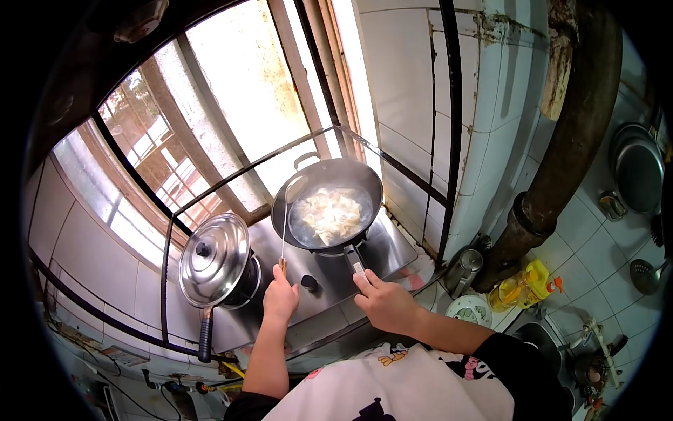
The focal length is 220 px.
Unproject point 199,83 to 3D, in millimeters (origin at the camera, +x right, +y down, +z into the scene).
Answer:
(-427, -357, 416)

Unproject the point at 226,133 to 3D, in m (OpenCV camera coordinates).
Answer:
(-0.407, -0.250, 0.588)

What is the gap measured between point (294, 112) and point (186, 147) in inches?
15.78

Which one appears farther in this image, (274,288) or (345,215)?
(345,215)

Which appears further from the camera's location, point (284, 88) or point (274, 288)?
point (284, 88)

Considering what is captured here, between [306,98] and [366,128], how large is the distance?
27.8cm

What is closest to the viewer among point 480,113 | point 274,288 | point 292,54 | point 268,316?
point 480,113

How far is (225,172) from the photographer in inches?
27.04

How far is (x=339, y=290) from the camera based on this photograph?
690mm

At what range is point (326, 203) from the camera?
67.5 centimetres

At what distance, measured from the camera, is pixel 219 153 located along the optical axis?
62.4 cm

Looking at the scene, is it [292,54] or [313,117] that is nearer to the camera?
[292,54]

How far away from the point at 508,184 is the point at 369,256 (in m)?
0.498

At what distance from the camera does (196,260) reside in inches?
21.03

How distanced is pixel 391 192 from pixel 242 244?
0.520m

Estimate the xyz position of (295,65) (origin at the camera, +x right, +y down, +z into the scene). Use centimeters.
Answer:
(-18.4, -47.3, 57.2)

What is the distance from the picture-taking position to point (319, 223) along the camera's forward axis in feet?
2.059

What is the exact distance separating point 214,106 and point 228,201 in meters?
0.404

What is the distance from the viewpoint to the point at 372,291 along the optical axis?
14.09 inches

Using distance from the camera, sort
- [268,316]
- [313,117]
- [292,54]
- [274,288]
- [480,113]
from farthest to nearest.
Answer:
[313,117]
[292,54]
[274,288]
[268,316]
[480,113]

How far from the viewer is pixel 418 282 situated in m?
0.615

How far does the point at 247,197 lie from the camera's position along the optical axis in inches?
31.90

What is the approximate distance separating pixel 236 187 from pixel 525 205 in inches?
36.16
